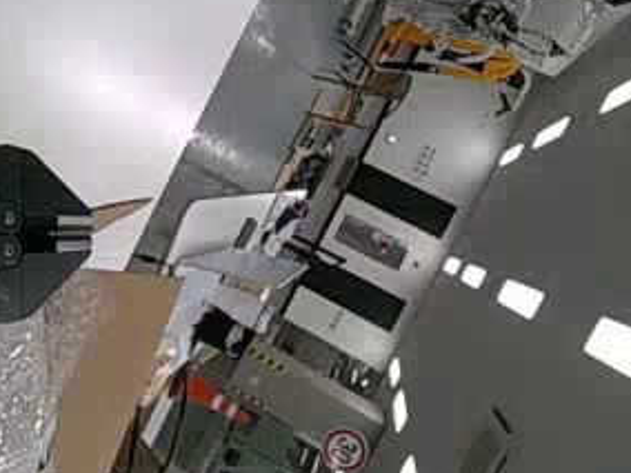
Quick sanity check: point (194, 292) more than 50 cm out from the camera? yes
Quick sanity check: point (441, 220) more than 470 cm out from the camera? yes
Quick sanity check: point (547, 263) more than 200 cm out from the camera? yes
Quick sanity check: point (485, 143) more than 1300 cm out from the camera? no
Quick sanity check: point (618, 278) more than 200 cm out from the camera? yes
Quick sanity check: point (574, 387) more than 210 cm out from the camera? yes
